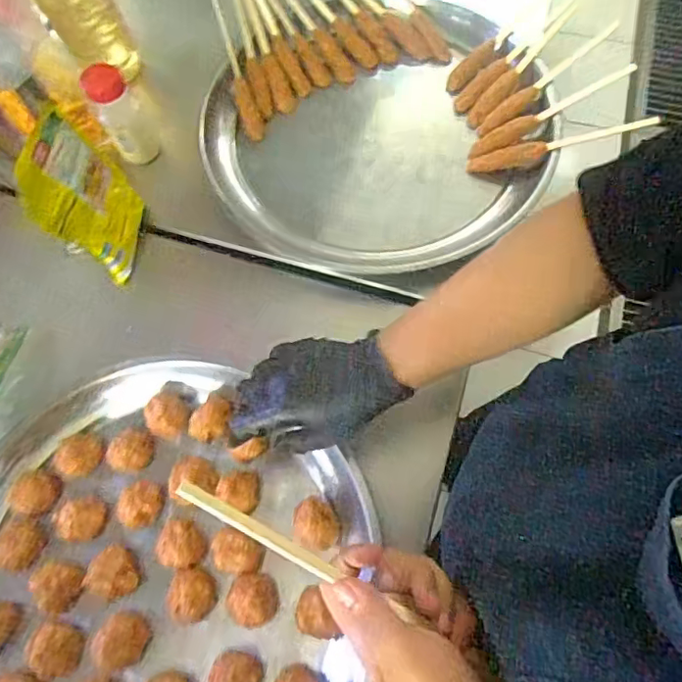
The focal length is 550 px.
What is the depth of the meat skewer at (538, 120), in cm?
66.2
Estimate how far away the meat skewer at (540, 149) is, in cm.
63.5
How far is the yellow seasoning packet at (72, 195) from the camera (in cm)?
59.1
